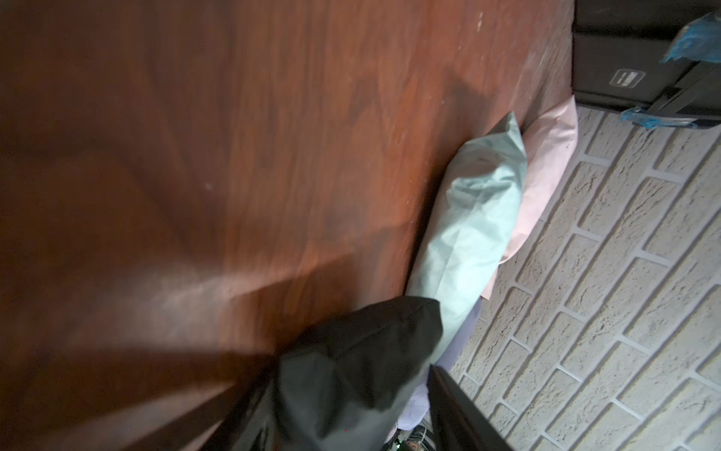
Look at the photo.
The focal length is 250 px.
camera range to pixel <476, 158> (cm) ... 12.6
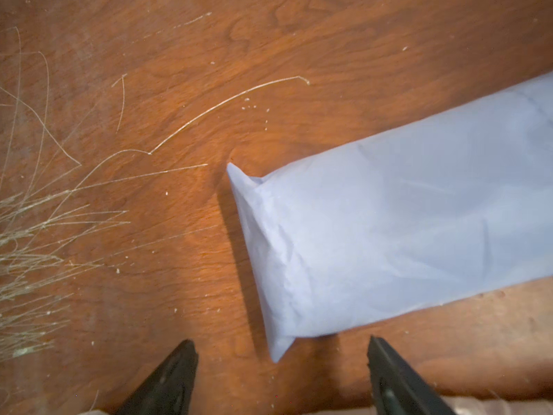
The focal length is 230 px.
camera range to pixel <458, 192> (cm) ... 11.0
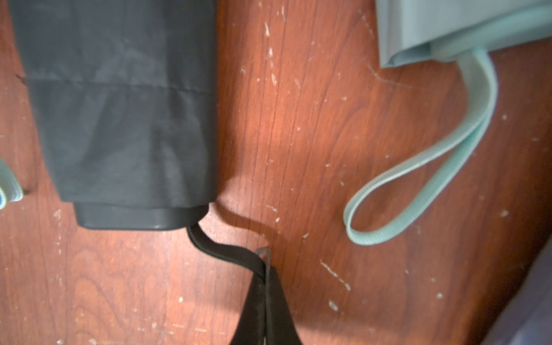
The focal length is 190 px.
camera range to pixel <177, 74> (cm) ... 6.7
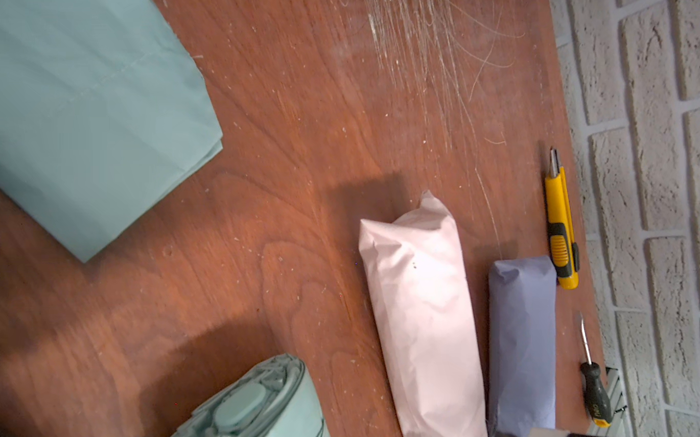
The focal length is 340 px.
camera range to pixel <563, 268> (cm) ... 41.3
